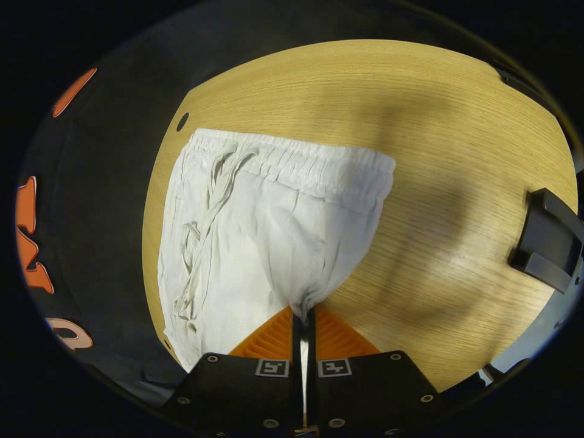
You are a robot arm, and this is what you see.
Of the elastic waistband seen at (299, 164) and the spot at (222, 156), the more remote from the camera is the spot at (222, 156).
